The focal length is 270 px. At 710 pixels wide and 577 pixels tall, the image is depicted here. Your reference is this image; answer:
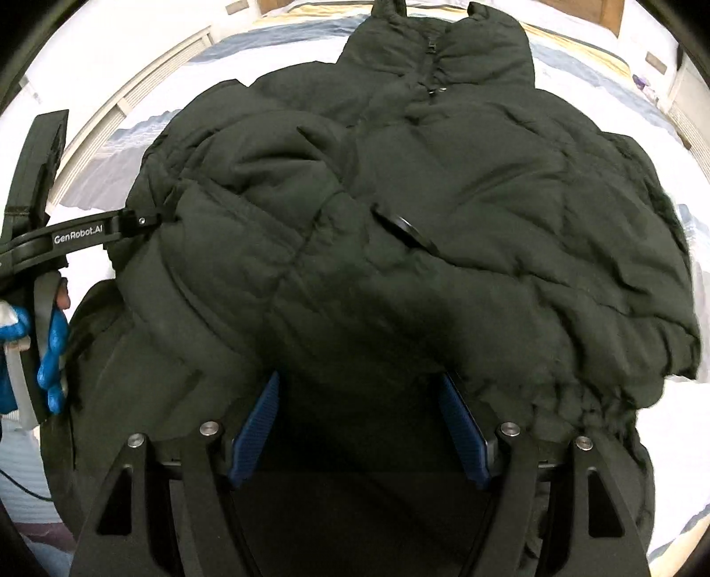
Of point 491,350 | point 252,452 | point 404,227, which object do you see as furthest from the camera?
point 404,227

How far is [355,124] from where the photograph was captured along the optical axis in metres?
0.199

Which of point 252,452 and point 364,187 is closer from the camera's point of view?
point 252,452

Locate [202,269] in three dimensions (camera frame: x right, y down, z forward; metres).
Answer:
(-0.082, -0.016, 0.123)

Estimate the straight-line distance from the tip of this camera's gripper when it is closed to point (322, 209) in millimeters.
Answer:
84

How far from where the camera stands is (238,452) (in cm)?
6.3

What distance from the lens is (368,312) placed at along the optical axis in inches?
4.35

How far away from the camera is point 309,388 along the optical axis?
0.110 metres

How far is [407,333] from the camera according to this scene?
0.108 meters

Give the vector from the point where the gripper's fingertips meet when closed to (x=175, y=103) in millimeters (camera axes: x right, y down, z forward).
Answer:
(-428, -491, 260)

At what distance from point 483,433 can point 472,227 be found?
0.088 meters

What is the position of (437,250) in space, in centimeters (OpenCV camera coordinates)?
(3.4, -2.2, 11.6)

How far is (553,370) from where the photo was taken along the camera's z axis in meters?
0.094

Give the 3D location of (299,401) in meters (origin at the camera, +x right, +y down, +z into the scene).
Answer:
(-0.027, 0.044, 0.111)

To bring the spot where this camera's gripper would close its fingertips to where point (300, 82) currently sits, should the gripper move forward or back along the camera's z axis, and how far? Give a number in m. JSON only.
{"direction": "forward", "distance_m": 0.091}

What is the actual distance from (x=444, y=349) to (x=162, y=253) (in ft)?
0.566

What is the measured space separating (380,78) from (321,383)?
0.958 feet

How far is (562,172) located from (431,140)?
77mm

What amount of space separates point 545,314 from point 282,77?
344mm

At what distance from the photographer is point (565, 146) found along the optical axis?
4.41 inches

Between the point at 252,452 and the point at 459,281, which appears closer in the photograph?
the point at 252,452

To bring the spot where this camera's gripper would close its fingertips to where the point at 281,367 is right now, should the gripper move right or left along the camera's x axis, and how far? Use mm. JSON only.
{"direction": "left", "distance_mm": 36}

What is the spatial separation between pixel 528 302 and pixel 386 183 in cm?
9.1

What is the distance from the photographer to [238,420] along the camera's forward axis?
2.93 inches

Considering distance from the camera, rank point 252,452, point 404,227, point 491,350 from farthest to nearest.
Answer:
point 404,227, point 491,350, point 252,452

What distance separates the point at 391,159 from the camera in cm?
13.6

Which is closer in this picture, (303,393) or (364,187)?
(303,393)
